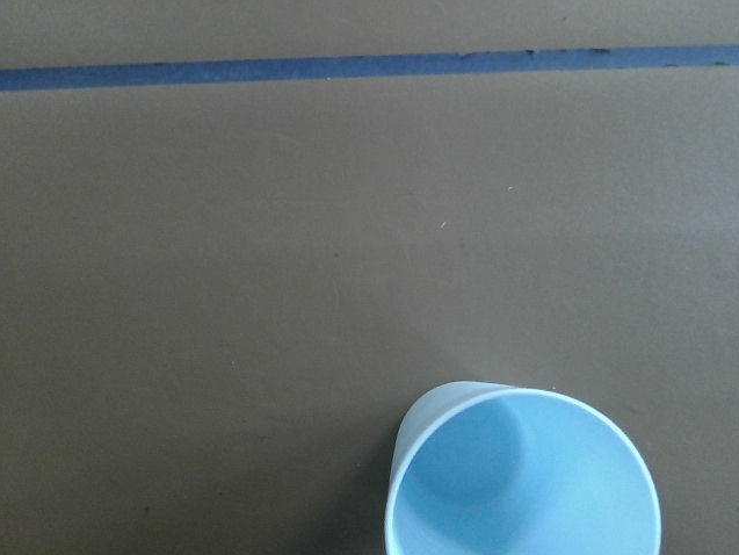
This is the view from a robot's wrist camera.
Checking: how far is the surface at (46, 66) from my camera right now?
0.237 m, roughly.
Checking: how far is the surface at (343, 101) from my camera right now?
0.241 m, roughly.
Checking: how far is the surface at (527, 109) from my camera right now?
0.243 m, roughly.
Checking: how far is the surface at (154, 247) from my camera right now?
0.234 m, roughly.
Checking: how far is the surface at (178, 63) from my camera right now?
0.240 m, roughly.
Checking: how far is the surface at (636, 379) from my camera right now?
0.237 m, roughly.
